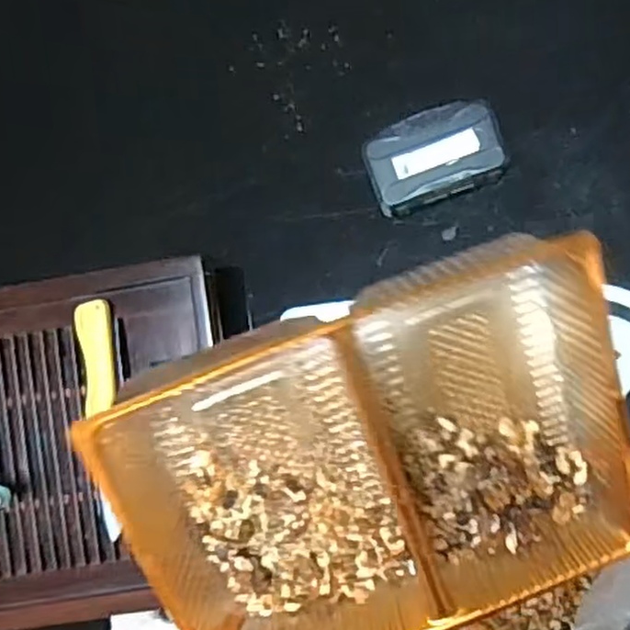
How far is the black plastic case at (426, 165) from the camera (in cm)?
65.5
